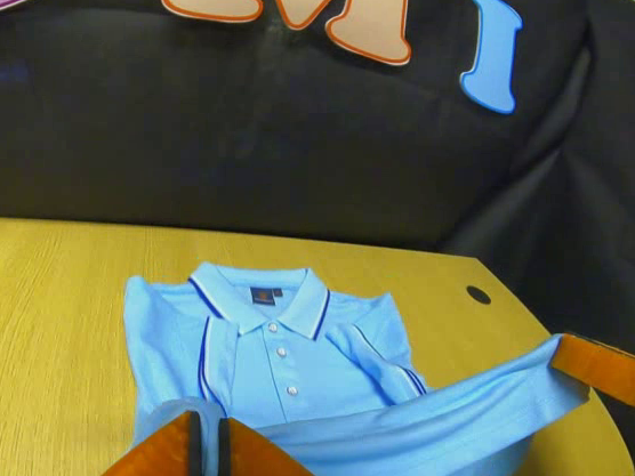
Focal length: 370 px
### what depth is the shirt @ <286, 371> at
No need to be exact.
30 centimeters

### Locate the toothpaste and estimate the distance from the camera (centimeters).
I can't tell, because I don't see any toothpaste.

